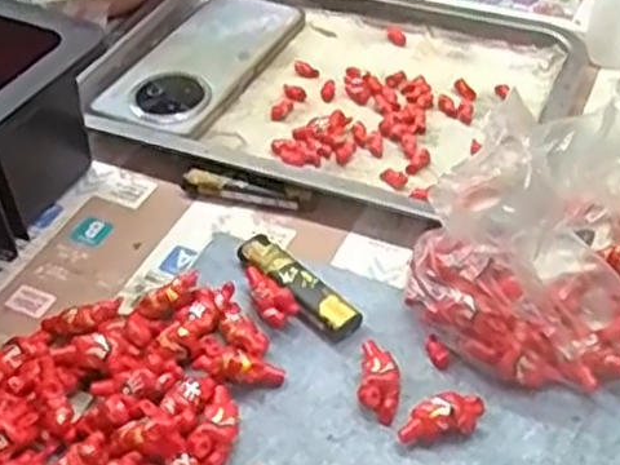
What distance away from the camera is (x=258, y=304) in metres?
0.437

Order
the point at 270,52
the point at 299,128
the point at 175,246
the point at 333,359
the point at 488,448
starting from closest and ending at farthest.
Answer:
the point at 488,448, the point at 333,359, the point at 175,246, the point at 299,128, the point at 270,52

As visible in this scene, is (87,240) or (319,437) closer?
(319,437)

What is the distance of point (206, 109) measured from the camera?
21.85 inches

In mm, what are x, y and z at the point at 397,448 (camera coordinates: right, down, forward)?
(39, 97, 389)

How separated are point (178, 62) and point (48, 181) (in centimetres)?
12.6

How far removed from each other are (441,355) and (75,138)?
0.254 m

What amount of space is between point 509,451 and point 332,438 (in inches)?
3.12

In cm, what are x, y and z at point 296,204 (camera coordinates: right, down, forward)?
(-0.8, -1.6, 49.7)

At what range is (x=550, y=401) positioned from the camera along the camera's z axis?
40.1cm

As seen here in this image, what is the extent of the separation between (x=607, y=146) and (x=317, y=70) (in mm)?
238

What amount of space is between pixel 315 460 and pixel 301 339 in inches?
2.70

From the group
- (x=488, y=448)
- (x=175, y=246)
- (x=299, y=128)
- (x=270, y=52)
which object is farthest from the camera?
(x=270, y=52)

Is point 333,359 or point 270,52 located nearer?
point 333,359

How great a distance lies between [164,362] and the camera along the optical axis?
410 millimetres

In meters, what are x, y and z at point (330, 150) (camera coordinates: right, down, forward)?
(0.012, -0.050, 0.527)

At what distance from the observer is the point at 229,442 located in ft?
1.273

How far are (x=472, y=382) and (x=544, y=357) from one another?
3.6 centimetres

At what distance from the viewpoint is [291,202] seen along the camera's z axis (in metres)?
0.497

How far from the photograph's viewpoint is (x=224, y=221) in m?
0.499

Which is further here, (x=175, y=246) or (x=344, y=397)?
(x=175, y=246)

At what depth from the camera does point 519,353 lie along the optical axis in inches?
15.78

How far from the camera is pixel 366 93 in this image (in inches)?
22.34
